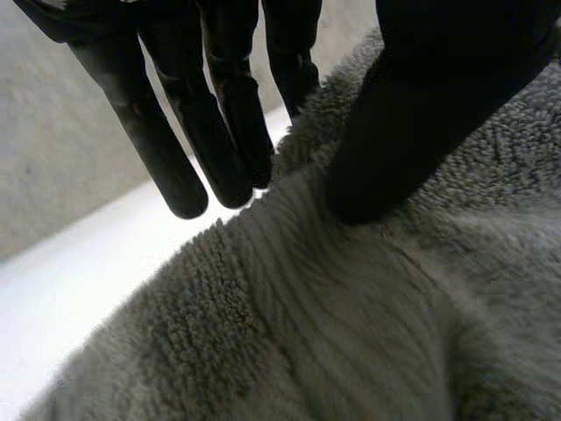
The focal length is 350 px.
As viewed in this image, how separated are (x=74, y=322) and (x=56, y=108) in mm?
351

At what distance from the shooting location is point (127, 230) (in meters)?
0.45

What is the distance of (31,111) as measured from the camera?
49.4 centimetres

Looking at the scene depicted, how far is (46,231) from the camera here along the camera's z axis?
527 mm

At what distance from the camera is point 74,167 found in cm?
53.4

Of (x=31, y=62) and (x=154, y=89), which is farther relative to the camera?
(x=154, y=89)

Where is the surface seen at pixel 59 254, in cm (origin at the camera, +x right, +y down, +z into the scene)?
(-30.0, 5.6, 46.0)

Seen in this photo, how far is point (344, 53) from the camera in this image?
2.521 feet

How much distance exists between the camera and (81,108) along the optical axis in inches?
20.70

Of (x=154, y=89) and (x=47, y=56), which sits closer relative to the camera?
(x=47, y=56)

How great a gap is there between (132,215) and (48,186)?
0.498 feet

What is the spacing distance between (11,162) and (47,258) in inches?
6.09

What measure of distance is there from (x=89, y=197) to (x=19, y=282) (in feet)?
0.56

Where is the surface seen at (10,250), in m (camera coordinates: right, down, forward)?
(-0.403, 0.055, 0.506)

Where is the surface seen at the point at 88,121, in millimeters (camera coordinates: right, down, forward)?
(-300, -144, 534)

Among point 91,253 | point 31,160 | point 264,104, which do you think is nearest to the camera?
point 91,253

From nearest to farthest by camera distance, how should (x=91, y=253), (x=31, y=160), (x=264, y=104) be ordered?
(x=91, y=253) < (x=31, y=160) < (x=264, y=104)

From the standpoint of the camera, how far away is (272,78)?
2.252ft

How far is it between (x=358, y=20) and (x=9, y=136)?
714 mm

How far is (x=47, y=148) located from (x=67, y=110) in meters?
0.07

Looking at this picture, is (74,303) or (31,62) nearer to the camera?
(74,303)

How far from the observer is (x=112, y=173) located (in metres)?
0.56

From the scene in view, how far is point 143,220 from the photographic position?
461 mm
